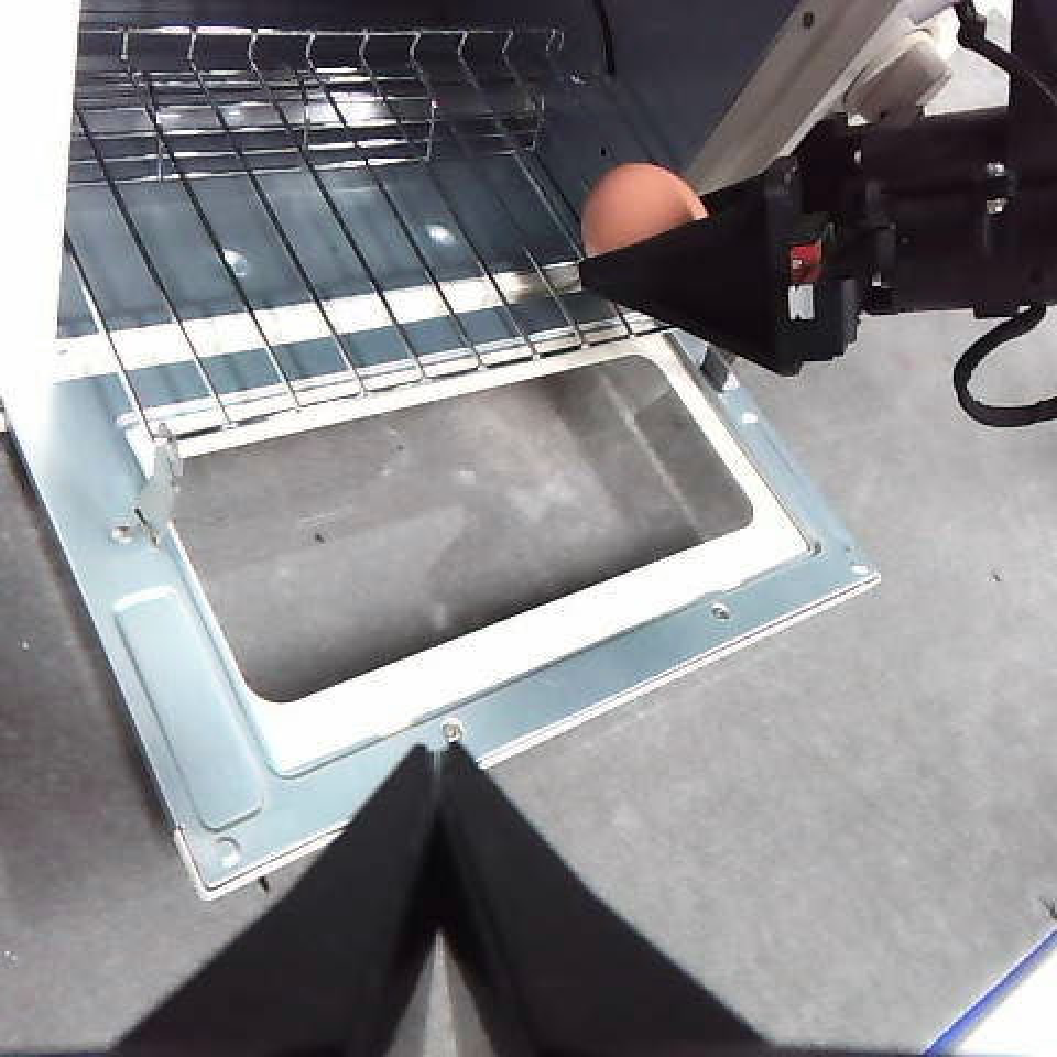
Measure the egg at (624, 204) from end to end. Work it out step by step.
Real size ~ 4.2 cm
Edge pixels: (583, 220), (684, 183)
Size in the image = sqrt((684 - 583)**2 + (220 - 183)**2) = 108 px
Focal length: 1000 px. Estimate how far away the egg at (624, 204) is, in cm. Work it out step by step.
Depth = focal length * real size / size in the image = 1000 * 4.2 / 108 = 38.9 cm
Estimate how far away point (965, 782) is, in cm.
42.7
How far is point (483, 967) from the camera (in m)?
0.080
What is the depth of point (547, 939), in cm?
7.6
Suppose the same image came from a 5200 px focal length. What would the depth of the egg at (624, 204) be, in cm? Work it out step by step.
Depth = focal length * real size / size in the image = 5200 * 4.2 / 108 = 202.2 cm
